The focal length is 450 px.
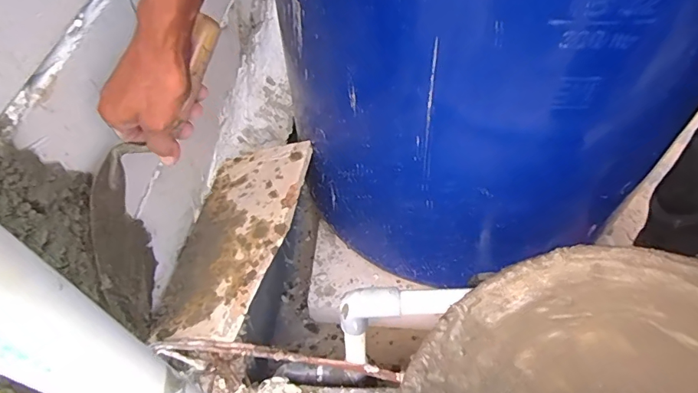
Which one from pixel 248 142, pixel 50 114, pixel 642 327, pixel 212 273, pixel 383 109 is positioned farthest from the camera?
pixel 248 142

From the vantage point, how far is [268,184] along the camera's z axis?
681 millimetres

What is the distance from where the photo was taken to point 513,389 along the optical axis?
0.377 m

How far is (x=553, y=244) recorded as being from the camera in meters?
0.687

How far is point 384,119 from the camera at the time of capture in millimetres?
546

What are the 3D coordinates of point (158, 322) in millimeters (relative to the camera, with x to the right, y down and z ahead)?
(-238, 158, 570)

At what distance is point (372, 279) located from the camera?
85.4 cm

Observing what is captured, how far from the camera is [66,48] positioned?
0.415 meters

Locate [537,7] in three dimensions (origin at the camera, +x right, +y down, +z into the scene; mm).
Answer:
(175, -176, 413)

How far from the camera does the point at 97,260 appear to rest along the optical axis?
0.457 meters

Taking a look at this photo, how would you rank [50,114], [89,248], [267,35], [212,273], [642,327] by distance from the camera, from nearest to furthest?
[642,327]
[50,114]
[89,248]
[212,273]
[267,35]

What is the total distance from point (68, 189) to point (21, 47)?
12.4 centimetres

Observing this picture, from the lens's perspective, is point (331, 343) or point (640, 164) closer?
point (640, 164)

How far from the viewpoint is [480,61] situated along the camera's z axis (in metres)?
0.448

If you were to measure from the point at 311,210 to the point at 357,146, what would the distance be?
16.64 inches

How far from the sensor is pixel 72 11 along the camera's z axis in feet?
1.393

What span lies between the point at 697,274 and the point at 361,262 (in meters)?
0.637

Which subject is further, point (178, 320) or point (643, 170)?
point (643, 170)

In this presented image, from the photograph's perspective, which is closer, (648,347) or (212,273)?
(648,347)

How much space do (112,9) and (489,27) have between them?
1.268 feet

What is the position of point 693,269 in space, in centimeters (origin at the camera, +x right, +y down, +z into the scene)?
(21.5, 4.6, 27.7)

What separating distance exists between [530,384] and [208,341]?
1.116 feet

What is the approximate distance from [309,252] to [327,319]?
166 mm
